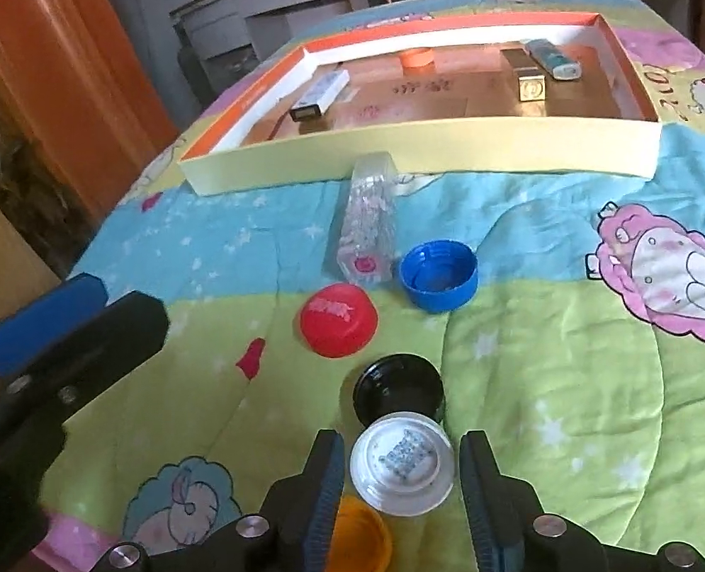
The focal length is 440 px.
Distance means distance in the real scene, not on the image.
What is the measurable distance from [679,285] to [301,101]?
285 millimetres

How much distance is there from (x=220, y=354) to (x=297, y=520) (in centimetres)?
12.5

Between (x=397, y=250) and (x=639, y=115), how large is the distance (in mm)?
163

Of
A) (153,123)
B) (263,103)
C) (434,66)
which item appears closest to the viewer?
(434,66)

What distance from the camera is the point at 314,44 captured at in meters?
0.411

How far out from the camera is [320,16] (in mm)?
1799

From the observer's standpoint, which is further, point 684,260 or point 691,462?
point 684,260

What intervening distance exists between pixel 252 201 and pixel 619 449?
24.4 cm

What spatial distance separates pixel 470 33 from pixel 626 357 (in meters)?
0.346

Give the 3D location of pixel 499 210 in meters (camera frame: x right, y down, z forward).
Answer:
(0.068, -0.036, 0.195)

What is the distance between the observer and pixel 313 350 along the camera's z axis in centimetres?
17.6

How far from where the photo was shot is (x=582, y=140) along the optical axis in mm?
183

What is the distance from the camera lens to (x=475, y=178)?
0.216m

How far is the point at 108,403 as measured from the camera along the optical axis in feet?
0.645

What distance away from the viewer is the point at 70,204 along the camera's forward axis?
33.3cm

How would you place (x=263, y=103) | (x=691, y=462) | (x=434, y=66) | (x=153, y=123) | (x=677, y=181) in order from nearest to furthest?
1. (x=691, y=462)
2. (x=677, y=181)
3. (x=434, y=66)
4. (x=263, y=103)
5. (x=153, y=123)

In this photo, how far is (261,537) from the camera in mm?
72

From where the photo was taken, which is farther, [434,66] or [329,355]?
[434,66]

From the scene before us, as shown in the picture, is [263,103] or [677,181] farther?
[263,103]

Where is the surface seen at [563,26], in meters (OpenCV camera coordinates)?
(0.179, -0.241, 0.311)

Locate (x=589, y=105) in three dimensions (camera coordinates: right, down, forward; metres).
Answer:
(0.149, -0.123, 0.238)

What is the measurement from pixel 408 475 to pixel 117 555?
0.076m

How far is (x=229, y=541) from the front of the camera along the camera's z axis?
71 mm
